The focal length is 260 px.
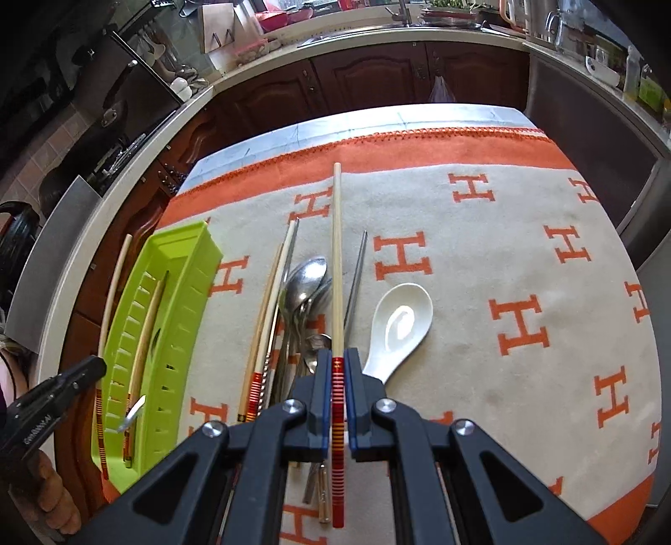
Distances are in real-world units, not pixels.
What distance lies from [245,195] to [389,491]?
1.161 feet

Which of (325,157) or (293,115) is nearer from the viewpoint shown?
(325,157)

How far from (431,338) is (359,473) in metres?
0.11

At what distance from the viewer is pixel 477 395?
0.473 ft

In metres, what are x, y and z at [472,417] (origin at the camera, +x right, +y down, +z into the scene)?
(0.090, 0.085, 0.138)

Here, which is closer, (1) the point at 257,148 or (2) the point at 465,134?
(2) the point at 465,134

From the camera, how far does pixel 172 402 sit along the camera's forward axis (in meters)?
0.18

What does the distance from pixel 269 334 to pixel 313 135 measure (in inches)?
12.76

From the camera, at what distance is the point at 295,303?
200 mm

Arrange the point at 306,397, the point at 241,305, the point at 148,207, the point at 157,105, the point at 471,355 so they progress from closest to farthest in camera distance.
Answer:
the point at 306,397, the point at 471,355, the point at 241,305, the point at 148,207, the point at 157,105

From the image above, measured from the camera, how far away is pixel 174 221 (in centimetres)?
34.4

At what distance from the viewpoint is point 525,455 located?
111 millimetres

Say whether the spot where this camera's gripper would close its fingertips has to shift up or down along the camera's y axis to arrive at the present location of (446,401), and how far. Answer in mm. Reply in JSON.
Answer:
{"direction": "down", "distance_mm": 39}

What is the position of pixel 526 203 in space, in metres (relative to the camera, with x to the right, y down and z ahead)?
(0.196, -0.088, 0.201)

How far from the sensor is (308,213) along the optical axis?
26.2 centimetres

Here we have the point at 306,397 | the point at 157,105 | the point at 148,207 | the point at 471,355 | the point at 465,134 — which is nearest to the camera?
the point at 306,397

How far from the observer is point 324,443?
68mm

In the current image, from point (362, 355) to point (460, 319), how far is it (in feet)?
0.25

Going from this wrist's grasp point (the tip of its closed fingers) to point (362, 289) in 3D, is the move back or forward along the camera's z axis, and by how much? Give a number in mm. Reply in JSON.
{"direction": "forward", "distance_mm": 75}

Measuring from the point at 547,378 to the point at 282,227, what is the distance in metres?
0.28

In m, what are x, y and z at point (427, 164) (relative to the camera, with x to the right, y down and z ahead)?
(0.104, -0.142, 0.256)

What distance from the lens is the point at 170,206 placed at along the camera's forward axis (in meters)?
0.38

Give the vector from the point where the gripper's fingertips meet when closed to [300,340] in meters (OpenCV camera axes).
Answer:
(-0.029, 0.002, 0.061)

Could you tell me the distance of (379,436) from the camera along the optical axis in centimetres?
7.1

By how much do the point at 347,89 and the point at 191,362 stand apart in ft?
2.85

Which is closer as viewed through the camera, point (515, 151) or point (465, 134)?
point (515, 151)

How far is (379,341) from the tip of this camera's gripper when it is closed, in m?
0.06
